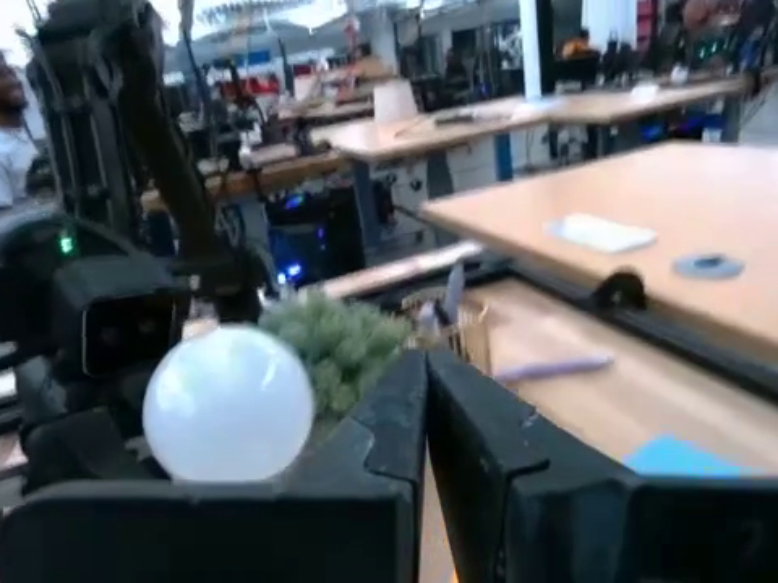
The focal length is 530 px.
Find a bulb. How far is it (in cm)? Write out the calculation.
Pixel: (230, 397)
Edges: (145, 404), (313, 404)
Size in the image = 313 − 145 = 168 px
Real size ≈ 5.8 cm
Depth = focal length × real size / size in the image = 530 × 5.8 / 168 = 18.3 cm
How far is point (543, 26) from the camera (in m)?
2.657
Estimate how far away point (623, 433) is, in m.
0.404
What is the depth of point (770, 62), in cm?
266.3
